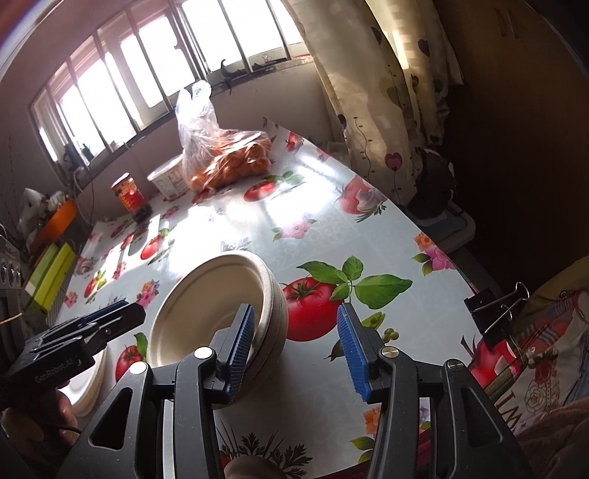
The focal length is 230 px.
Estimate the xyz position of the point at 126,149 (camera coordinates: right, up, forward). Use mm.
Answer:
(-584, 352, 570)

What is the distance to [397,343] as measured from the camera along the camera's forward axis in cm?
15.3

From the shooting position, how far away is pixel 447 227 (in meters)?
0.590

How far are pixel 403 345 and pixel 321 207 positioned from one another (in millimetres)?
207

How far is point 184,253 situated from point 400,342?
1.062 feet

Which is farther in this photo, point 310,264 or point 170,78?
point 170,78

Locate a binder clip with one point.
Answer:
(493, 310)

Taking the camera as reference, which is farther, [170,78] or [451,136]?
[451,136]

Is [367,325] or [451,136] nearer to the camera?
[367,325]

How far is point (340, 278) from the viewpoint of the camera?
0.214 meters

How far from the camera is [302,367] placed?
0.165 m

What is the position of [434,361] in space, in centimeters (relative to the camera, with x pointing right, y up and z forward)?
(10.5, -8.4, 13.1)

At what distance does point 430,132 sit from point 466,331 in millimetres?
830

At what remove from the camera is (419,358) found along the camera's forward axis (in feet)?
0.450

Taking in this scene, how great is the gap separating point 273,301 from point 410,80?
0.866 m

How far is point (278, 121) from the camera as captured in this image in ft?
2.124

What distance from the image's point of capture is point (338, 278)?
0.707ft

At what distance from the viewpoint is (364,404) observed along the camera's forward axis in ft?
0.424
